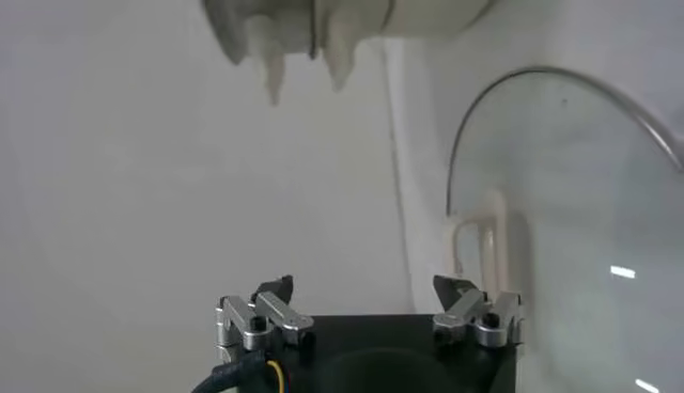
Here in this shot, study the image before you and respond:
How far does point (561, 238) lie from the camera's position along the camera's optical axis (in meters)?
0.244

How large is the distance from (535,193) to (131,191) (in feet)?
1.943

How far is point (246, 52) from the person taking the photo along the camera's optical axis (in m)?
0.283

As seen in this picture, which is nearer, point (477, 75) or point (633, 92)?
point (633, 92)

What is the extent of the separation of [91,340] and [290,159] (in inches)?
18.07

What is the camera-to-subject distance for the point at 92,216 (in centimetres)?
57.6

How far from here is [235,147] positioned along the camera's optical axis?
1.967ft

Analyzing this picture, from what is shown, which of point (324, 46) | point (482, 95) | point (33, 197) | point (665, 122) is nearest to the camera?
point (665, 122)

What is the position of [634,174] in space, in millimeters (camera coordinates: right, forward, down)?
(154, 185, -13)

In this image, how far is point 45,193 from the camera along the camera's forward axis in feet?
1.844

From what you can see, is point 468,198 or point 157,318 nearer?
point 468,198

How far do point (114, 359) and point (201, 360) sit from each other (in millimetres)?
144

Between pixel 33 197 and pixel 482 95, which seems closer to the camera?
pixel 482 95

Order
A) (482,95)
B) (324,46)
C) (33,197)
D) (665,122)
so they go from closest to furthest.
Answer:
(665,122) < (324,46) < (482,95) < (33,197)

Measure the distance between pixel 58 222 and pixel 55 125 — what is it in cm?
15.7

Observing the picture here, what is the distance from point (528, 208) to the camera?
0.902ft

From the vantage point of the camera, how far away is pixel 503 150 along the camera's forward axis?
0.296m

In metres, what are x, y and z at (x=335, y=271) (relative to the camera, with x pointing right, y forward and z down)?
(-0.019, 0.645, 0.132)

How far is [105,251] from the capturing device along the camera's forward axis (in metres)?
0.584

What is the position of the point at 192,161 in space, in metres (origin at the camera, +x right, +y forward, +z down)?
(-0.257, 0.591, -0.064)

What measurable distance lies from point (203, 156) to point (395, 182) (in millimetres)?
337

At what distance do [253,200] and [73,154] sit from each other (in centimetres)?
29.5

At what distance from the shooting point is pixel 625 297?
0.200 m
